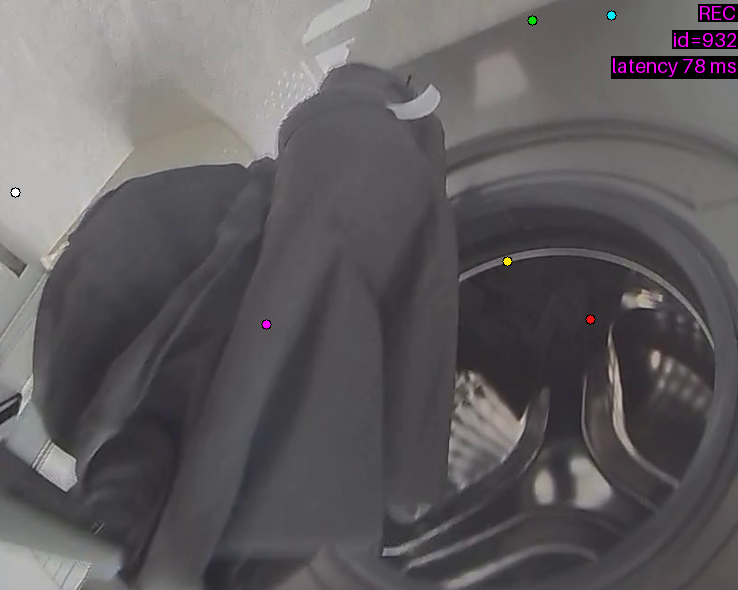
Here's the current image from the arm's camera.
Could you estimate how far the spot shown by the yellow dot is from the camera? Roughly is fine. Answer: 48 centimeters.
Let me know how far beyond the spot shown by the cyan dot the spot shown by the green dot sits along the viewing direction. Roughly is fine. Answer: 8 centimeters.
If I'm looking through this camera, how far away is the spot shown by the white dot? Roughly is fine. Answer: 143 centimeters.
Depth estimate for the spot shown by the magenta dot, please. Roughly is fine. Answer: 17 centimeters.
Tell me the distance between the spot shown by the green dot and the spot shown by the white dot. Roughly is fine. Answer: 178 centimeters.
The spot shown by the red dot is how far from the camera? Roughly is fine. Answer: 52 centimeters.
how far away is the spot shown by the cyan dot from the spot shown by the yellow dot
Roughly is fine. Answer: 28 centimeters.
